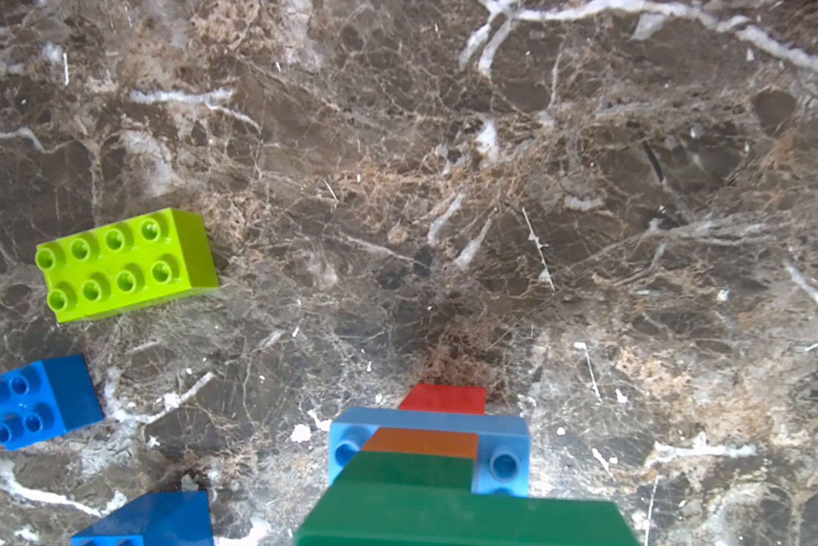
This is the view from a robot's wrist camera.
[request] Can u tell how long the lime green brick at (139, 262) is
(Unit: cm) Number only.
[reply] 6.8
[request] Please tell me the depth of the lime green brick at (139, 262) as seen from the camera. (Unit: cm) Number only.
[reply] 18.3
